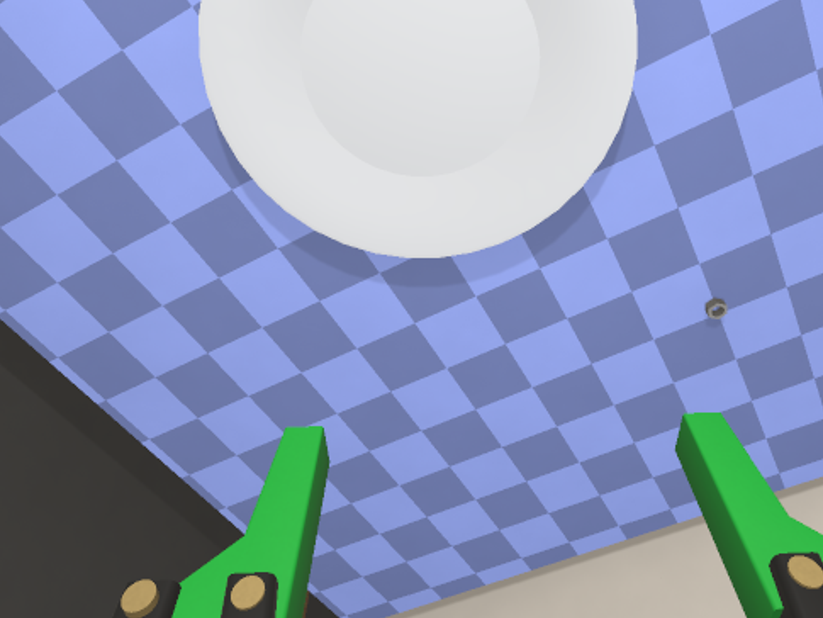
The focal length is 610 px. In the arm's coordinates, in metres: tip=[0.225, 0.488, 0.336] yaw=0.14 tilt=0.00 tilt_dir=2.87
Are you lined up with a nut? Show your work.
Nut: at (718, 311)
Spot straight below the gripper: (456, 69)
Error right in the picture ≈ 0.184 m
Error up in the picture ≈ -0.178 m
Picture right, in the arm's axes = (cos(yaw), sin(yaw)) = (cos(0.14), sin(0.14)) = (0.990, 0.140)
Picture up, in the arm's axes = (-sin(yaw), cos(yaw)) = (-0.140, 0.990)
Move = error right * picture right + error up * picture up = 0.184 * (0.990, 0.140) + (-0.178) * (-0.140, 0.990) = (0.207, -0.150) m
New position = tip + move = (0.225, 0.488) + (0.207, -0.150) = (0.432, 0.338) m
Distance to move = sqrt(0.207^2 + (-0.150)^2) = 0.256 m
Lined up (within 0.02 m)? 0.256 >= 0.02, so no
